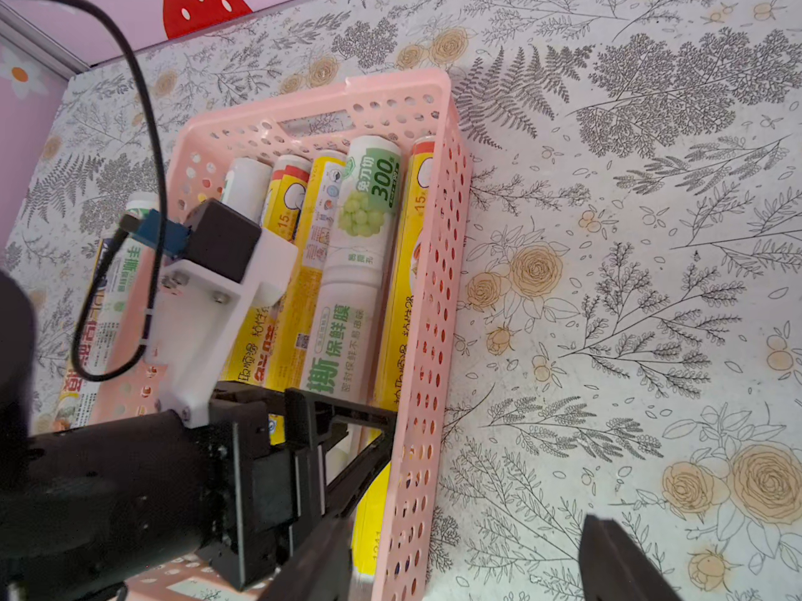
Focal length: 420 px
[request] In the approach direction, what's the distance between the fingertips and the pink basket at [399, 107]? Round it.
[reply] About 0.28 m.
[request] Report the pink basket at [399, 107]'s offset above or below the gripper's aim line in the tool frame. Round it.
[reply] It's 0.07 m up in the gripper's frame.
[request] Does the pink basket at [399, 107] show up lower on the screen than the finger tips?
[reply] No.
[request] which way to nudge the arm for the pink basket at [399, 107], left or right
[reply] Confirmed: left.
